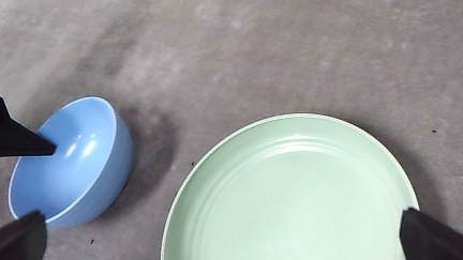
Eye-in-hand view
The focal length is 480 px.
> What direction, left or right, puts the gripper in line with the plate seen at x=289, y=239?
right
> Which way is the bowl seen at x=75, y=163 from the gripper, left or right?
left
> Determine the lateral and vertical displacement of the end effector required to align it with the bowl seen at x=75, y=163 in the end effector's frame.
15.4 cm left / 16.4 cm down
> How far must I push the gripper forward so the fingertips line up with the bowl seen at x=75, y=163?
34.7 cm
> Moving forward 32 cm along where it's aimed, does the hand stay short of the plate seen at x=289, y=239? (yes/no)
no
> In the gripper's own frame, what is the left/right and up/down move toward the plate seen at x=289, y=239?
5.0 cm right / 15.3 cm down
